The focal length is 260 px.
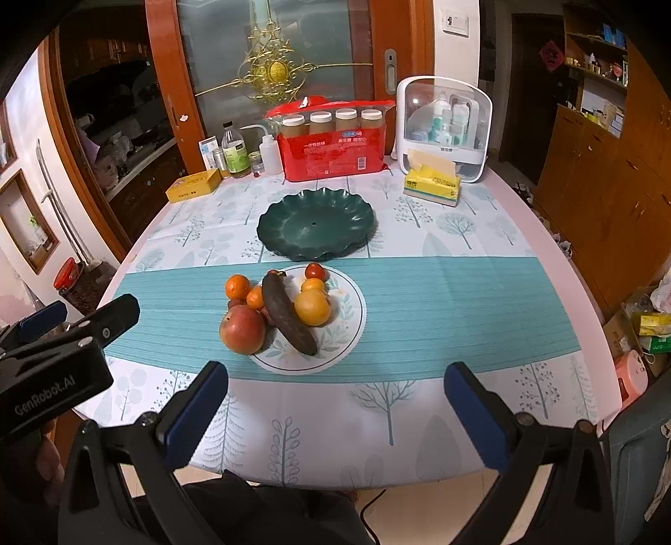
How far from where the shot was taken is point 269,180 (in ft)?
2.330

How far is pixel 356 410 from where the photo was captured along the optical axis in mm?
293

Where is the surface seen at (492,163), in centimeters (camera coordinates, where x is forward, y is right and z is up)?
(222.4, 173.5, 138.8)

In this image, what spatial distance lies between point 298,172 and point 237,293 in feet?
1.380

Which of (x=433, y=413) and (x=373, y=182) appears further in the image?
(x=373, y=182)

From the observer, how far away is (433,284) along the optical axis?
1.345 feet

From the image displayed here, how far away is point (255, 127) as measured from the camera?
674 mm

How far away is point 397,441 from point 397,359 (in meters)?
0.112

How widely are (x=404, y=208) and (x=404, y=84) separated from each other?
33.3 centimetres

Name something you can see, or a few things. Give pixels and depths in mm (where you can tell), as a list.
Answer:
- white patterned plate (347,318): 382 mm
- dark overripe banana (289,316): 340 mm
- red apple (242,329): 322 mm
- wooden cabinet (607,176)
- empty dark green scalloped plate (315,228): 516 mm

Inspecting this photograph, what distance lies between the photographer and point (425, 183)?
0.547 meters

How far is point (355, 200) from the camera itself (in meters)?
0.553

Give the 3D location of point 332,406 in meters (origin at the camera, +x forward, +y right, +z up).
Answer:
(0.299, -0.005, -0.148)

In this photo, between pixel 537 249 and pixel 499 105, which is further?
pixel 499 105

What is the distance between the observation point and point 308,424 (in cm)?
28.5

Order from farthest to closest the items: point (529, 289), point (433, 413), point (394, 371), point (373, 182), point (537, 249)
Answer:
point (373, 182)
point (537, 249)
point (529, 289)
point (394, 371)
point (433, 413)

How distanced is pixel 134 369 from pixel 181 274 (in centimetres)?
22.6

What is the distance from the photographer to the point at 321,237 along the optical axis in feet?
1.635
